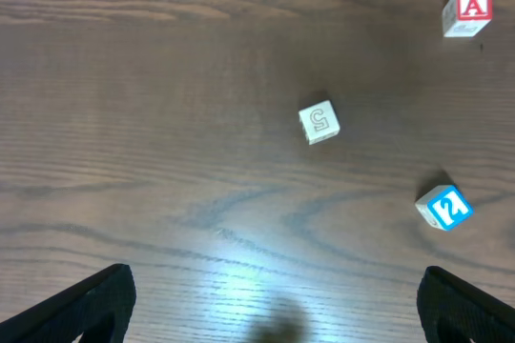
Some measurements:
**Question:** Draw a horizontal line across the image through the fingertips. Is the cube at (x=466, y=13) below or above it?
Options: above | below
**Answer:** above

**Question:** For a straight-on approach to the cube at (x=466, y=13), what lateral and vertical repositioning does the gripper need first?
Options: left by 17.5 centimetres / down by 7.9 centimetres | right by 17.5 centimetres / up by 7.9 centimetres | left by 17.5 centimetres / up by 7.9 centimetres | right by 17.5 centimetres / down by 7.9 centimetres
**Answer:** right by 17.5 centimetres / up by 7.9 centimetres

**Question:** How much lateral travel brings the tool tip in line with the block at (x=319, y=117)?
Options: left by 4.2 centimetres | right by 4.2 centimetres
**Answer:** right by 4.2 centimetres

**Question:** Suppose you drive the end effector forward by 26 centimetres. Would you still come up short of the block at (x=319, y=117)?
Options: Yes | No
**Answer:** No

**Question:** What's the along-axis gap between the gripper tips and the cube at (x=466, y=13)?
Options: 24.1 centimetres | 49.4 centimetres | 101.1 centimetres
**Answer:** 24.1 centimetres

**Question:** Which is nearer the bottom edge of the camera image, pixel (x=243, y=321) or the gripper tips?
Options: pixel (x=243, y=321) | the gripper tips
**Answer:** pixel (x=243, y=321)

